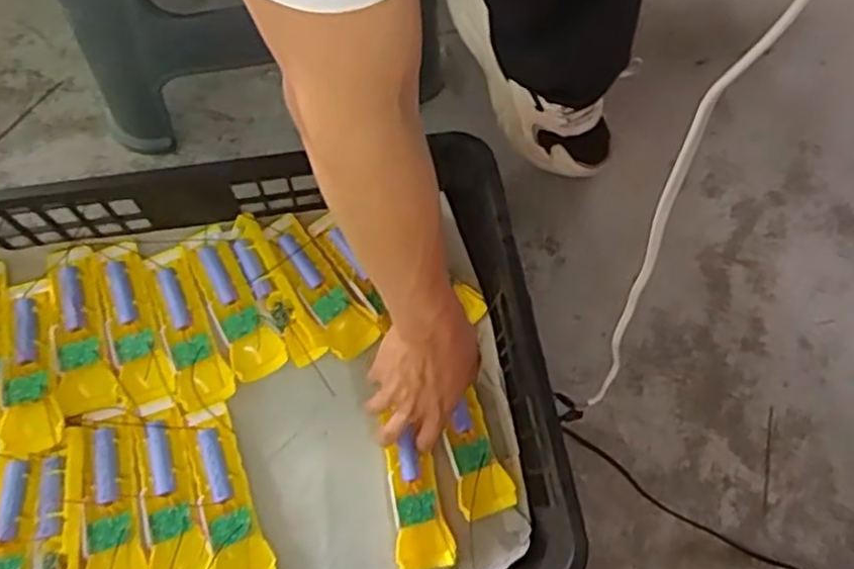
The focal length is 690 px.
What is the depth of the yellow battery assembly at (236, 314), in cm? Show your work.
Endpoints: (196, 234), (267, 375)
Real size ≈ 15.8 cm
Apparent size = √((267 − 196)² + (375 − 234)²) = 158 px
Depth = focal length × real size ÷ apparent size = 690 × 15.8 ÷ 158 = 69.0 cm
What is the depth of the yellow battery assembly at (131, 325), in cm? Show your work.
Endpoints: (110, 245), (151, 403)
Real size ≈ 15.7 cm
Apparent size = √((151 − 110)² + (403 − 245)²) = 163 px
Depth = focal length × real size ÷ apparent size = 690 × 15.7 ÷ 163 = 66.5 cm
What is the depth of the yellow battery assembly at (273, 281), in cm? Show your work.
Endpoints: (234, 221), (312, 363)
Real size ≈ 16.2 cm
Apparent size = √((312 − 234)² + (363 − 221)²) = 162 px
Depth = focal length × real size ÷ apparent size = 690 × 16.2 ÷ 162 = 69.0 cm
